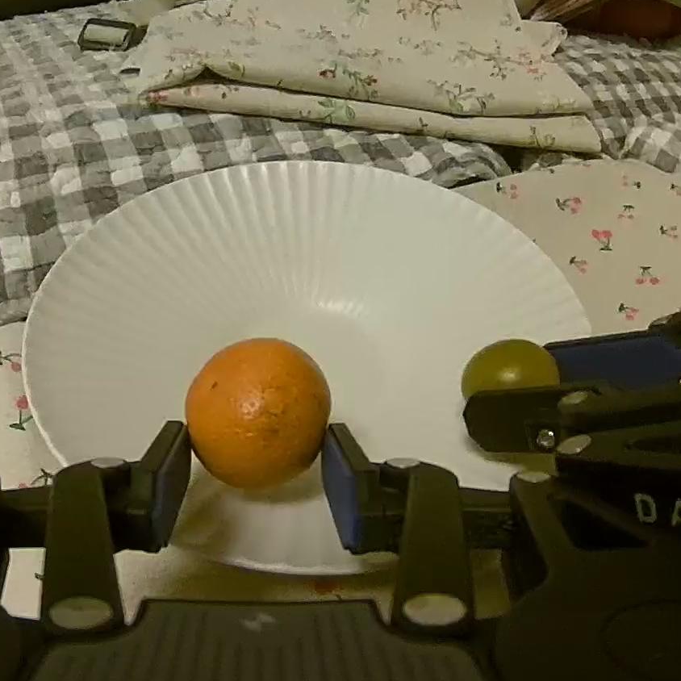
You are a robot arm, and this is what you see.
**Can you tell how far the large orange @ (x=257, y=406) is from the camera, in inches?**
5.6

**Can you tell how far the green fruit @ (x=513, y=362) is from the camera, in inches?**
6.7

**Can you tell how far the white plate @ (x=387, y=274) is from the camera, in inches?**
10.6

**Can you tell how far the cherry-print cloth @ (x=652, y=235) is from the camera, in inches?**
11.4

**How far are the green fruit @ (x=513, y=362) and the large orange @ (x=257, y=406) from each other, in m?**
0.083

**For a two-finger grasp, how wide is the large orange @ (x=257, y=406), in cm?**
3.7

